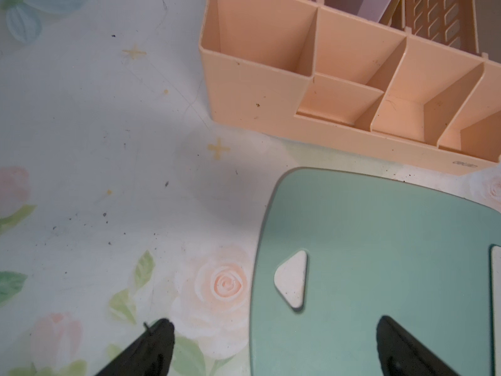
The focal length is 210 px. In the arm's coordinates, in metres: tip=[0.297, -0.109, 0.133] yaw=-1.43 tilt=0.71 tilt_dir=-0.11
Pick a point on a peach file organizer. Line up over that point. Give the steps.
Peach file organizer: pixel (277, 54)
Spot straight below the gripper: (252, 272)
Gap right in the image ≈ 0.017 m
Gap up in the image ≈ 0.202 m
Image right, in the arm's axes = (cos(yaw), sin(yaw)) = (cos(-1.43), sin(-1.43)) = (0.140, -0.990)
Image up, in the arm's axes = (-sin(yaw), cos(yaw)) = (0.990, 0.140)
Move = gap right × image right + gap up × image up = 0.017 × (0.140, -0.990) + 0.202 × (0.990, 0.140) = (0.202, 0.011) m
Goal = tip + move = (0.297, -0.109) + (0.202, 0.011) = (0.499, -0.098) m
Distance to move = √(0.202² + 0.011²) = 0.202 m
Lined up before the move (within 0.02 m)? 0.202 ≥ 0.02, so no
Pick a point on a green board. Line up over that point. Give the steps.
Green board: pixel (396, 242)
Spot straight below the gripper: (252, 272)
Gap right in the image ≈ 0.170 m
Gap up in the image ≈ 0.026 m
Image right, in the arm's axes = (cos(yaw), sin(yaw)) = (cos(-1.43), sin(-1.43)) = (0.140, -0.990)
Image up, in the arm's axes = (-sin(yaw), cos(yaw)) = (0.990, 0.140)
Move = gap right × image right + gap up × image up = 0.170 × (0.140, -0.990) + 0.026 × (0.990, 0.140) = (0.050, -0.165) m
Goal = tip + move = (0.297, -0.109) + (0.050, -0.165) = (0.347, -0.274) m
Distance to move = √(0.050² + (-0.165)²) = 0.172 m
Lined up before the move (within 0.02 m)? 0.172 ≥ 0.02, so no
